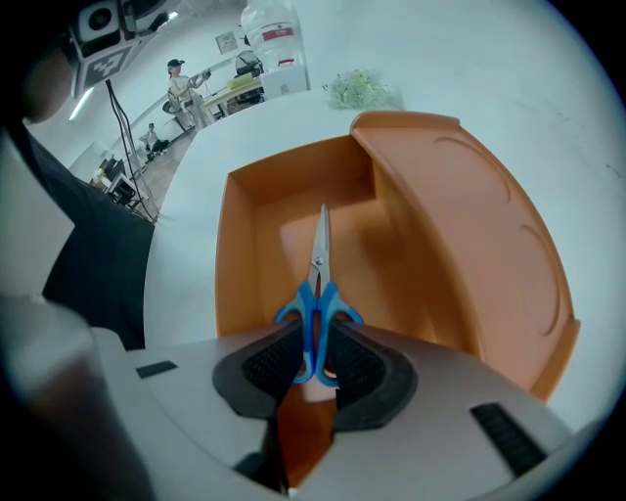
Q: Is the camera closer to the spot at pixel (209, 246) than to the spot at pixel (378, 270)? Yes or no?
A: no
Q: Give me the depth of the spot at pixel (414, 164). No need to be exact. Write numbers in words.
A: eight centimetres
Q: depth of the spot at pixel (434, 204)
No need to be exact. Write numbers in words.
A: seven centimetres
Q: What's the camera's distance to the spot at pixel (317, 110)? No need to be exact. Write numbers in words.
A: twenty-eight centimetres
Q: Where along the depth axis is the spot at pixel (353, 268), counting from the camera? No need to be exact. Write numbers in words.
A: twelve centimetres
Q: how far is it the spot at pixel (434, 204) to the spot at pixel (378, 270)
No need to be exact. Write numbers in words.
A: seven centimetres
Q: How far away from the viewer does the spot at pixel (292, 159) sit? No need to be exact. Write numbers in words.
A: twelve centimetres
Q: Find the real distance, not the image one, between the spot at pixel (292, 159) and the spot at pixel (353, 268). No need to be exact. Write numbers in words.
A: eleven centimetres
